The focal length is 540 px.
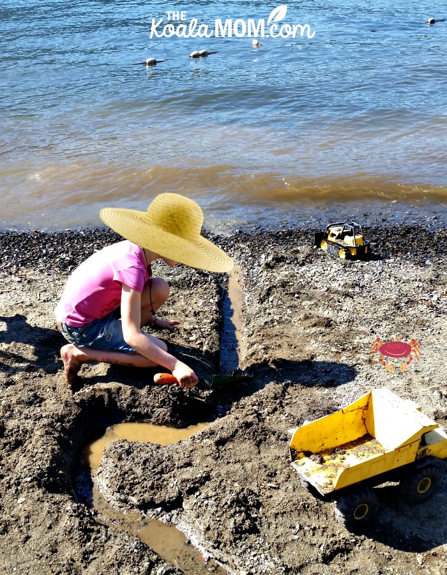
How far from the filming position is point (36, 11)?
79.3ft

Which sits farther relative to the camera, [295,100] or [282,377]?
[295,100]

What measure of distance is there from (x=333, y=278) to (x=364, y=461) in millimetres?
3007

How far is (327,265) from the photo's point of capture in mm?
5996

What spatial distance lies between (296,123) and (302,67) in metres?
4.66

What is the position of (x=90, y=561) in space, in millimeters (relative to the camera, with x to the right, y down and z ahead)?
(-688, 1415, 2805)

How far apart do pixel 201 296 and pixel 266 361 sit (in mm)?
1312

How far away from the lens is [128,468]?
135 inches

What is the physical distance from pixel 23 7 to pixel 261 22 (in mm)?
11503

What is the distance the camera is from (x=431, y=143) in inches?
406

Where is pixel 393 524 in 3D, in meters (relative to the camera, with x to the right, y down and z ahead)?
(0.97, 1.35, 3.08)

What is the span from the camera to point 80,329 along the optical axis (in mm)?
4000

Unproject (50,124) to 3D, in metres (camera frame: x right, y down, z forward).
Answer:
(-3.76, -3.55, 11.80)

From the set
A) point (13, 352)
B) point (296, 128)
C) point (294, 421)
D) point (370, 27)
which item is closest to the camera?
point (294, 421)

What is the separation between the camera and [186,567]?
2891 millimetres

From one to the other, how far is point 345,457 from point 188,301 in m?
2.49

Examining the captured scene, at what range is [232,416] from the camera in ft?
12.5

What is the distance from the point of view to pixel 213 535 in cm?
298

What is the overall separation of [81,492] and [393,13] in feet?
76.6

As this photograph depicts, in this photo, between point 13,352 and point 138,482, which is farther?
point 13,352

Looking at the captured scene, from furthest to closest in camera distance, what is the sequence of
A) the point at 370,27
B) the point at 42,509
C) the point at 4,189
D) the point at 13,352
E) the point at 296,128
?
the point at 370,27 > the point at 296,128 > the point at 4,189 > the point at 13,352 > the point at 42,509

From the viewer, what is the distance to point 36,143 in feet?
35.7

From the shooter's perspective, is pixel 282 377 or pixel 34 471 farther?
pixel 282 377
